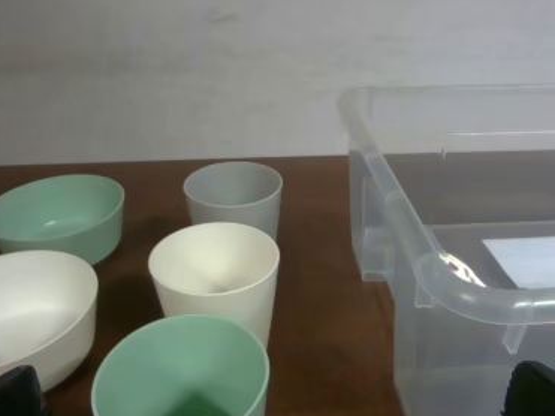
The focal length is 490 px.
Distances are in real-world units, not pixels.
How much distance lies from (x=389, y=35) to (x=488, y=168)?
215 millimetres

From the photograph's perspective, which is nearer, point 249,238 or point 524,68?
point 249,238

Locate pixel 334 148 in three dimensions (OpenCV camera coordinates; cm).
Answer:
(7.3, -7.6, 62.7)

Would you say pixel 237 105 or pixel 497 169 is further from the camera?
pixel 237 105

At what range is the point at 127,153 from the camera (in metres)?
0.623

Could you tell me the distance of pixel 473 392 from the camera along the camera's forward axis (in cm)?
20.8

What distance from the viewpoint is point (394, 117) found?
0.404 meters

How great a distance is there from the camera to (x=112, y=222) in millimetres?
431

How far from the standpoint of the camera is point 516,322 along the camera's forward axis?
0.554 ft

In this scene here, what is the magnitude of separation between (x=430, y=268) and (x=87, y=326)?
227mm

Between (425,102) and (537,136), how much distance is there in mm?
108

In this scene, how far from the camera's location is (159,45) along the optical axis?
56.0 centimetres

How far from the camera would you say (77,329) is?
299 mm

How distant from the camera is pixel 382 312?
14.58 inches

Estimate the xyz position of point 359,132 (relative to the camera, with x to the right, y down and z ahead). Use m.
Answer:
(0.053, -0.049, 0.315)

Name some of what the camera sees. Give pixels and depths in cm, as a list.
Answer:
- green cup (181, 397): 26.3 cm

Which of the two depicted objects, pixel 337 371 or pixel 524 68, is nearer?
pixel 337 371

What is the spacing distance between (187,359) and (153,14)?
42.2 cm
